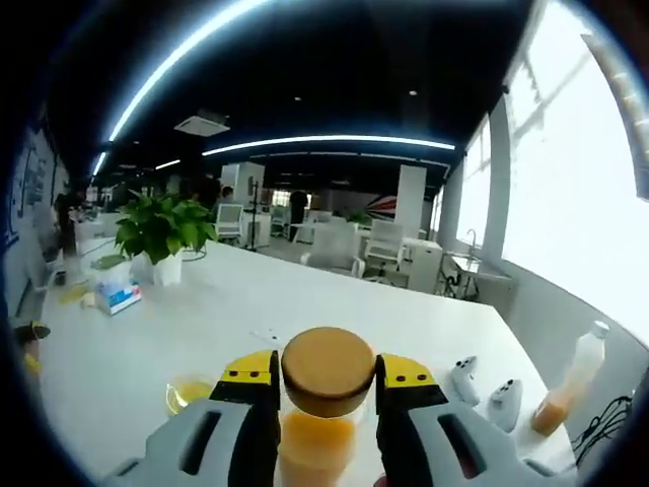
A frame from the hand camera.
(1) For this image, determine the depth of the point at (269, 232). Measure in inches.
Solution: 181.9 inches
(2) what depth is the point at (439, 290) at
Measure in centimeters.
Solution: 263.7 centimeters
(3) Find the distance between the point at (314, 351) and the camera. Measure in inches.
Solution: 3.7 inches
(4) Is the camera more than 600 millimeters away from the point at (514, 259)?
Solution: yes
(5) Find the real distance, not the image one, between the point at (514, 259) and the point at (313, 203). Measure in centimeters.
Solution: 420.8 centimeters
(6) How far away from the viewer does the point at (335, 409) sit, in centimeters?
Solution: 7.9 centimeters
